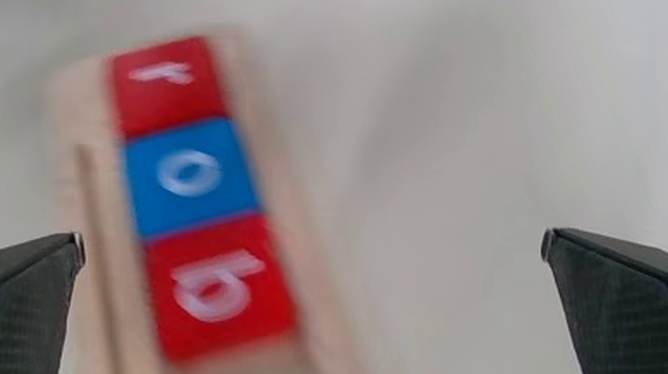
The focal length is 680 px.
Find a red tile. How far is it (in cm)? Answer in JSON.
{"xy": [162, 86], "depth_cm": 21.0}
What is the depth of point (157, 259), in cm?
17.6
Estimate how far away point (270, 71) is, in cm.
21.6
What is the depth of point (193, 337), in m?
0.165
